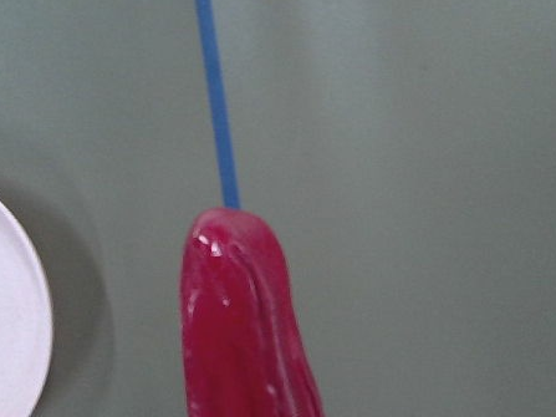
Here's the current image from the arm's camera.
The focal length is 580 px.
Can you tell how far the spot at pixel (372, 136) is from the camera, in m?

0.338 meters

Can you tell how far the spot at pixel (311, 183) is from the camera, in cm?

34.2 centimeters

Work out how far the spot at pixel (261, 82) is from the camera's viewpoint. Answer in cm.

34.8 centimeters

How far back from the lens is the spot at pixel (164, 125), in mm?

355 millimeters

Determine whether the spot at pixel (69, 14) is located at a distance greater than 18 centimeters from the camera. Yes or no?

yes

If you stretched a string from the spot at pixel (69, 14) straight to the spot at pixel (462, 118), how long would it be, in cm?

25.0 centimeters

